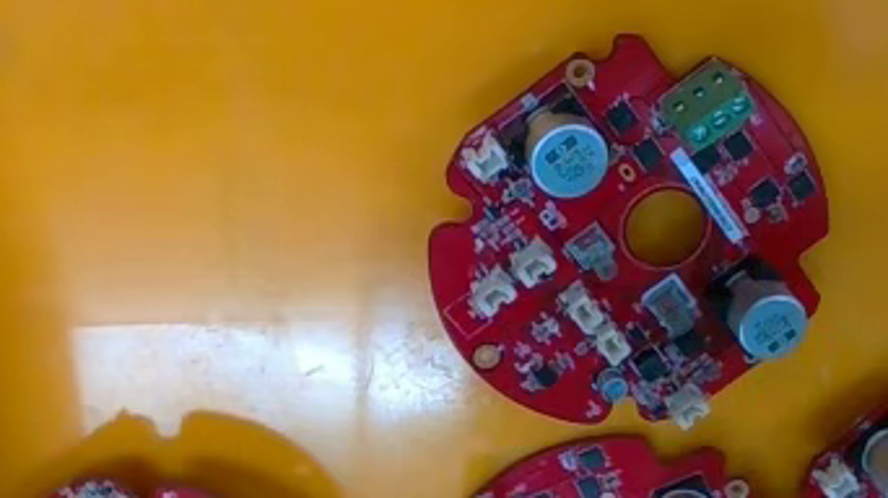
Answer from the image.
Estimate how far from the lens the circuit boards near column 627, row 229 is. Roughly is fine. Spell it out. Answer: nine inches
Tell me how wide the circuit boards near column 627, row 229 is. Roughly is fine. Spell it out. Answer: four inches
